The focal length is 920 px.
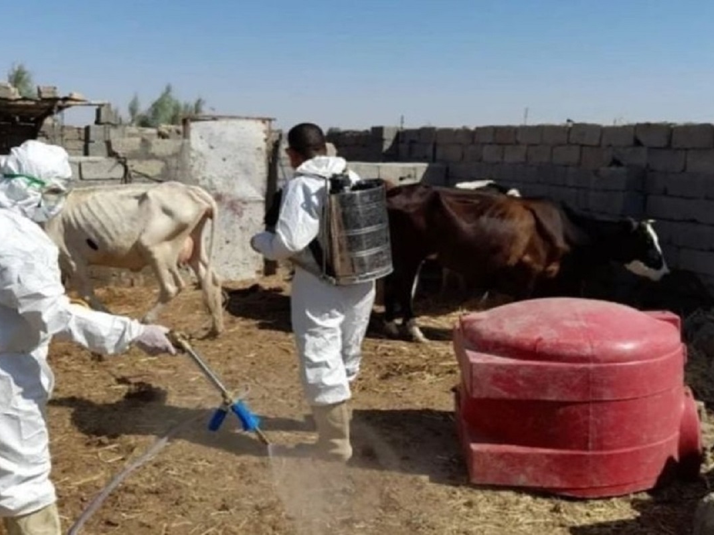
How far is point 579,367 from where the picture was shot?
14.0ft

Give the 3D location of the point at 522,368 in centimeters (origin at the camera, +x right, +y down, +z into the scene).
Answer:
(77, 47, 430)

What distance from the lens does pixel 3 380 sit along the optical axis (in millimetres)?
3265

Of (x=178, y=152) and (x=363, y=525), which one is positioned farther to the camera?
(x=178, y=152)

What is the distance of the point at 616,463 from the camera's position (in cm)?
446

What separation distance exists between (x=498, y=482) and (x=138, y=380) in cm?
306

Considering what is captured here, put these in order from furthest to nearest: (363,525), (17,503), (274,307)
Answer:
1. (274,307)
2. (363,525)
3. (17,503)

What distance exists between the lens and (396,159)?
13.8 metres

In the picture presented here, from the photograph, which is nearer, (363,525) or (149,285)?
(363,525)

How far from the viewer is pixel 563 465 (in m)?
4.45

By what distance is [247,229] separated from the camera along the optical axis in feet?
34.4

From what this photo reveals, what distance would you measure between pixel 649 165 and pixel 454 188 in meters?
2.12

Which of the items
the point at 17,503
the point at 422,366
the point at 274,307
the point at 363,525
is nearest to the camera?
the point at 17,503

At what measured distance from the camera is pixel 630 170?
924 cm

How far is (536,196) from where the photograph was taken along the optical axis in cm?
1047

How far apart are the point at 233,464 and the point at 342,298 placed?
1082mm

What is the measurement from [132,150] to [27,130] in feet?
32.5

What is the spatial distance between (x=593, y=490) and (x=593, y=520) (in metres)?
0.18

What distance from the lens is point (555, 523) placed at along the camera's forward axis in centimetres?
431

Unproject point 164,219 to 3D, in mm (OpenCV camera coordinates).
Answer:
(-1620, -409, 7769)

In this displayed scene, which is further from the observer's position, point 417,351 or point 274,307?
point 274,307

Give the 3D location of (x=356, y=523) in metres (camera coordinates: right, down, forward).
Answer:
(0.00, 1.18, 4.27)

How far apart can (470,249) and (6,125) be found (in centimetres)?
1327
